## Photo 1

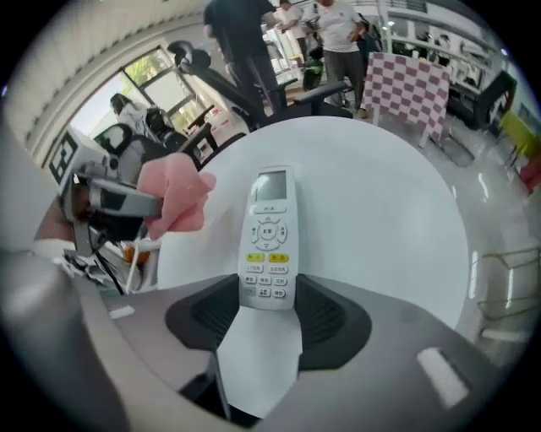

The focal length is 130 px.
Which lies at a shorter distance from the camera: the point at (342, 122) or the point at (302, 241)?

point at (302, 241)

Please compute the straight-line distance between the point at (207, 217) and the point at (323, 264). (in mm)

193

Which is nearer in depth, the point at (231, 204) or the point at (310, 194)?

point at (310, 194)

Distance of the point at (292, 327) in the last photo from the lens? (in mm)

95

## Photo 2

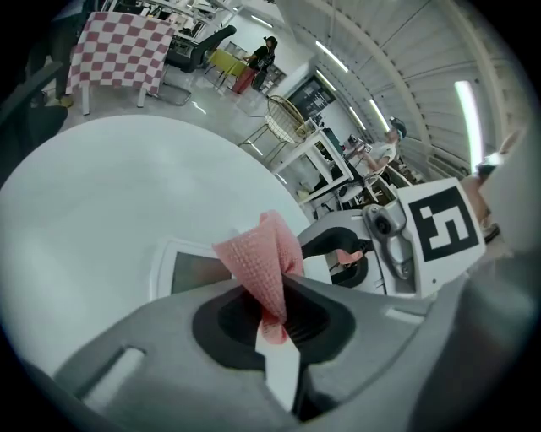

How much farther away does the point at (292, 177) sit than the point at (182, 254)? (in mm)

1885

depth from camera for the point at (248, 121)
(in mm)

1922

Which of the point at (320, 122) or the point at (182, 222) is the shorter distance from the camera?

point at (182, 222)

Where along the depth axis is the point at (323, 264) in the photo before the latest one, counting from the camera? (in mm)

111

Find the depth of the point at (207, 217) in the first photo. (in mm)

210

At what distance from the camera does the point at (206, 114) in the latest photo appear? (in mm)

1276

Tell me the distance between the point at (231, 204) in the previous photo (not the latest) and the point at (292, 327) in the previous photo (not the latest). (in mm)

179

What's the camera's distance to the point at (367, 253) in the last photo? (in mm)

107

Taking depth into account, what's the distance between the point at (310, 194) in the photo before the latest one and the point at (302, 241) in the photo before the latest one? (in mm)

59

